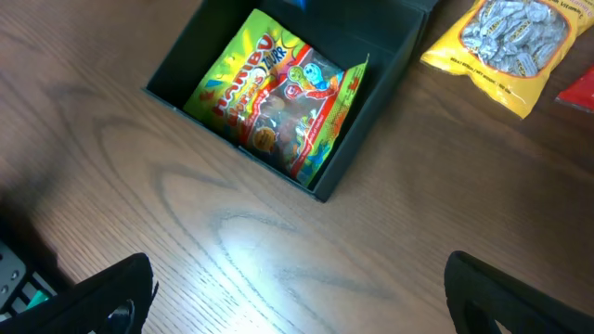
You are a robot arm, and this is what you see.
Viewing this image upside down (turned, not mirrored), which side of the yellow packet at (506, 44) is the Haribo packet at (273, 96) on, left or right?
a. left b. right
b
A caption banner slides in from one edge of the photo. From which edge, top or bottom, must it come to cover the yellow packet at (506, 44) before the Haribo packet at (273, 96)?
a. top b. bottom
a
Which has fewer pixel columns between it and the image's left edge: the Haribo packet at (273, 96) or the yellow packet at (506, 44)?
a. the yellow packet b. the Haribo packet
b
